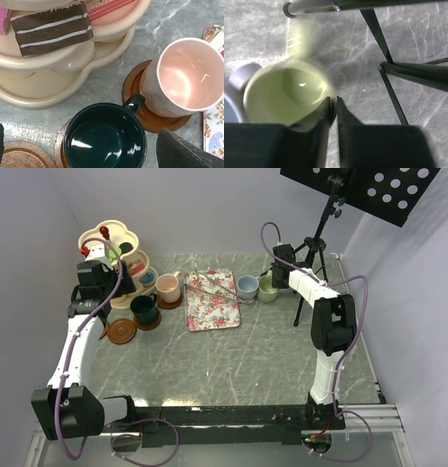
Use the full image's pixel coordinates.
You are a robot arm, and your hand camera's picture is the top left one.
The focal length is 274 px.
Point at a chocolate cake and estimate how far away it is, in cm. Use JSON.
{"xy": [51, 28], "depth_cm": 23.0}
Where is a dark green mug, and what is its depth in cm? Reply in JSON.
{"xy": [104, 144], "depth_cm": 36.5}
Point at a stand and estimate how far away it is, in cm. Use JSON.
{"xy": [42, 81], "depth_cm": 38.0}
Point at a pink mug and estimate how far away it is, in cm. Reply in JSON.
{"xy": [189, 74], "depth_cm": 38.3}
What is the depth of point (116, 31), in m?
0.269
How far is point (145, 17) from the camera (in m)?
0.432
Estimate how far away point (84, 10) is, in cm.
22.7
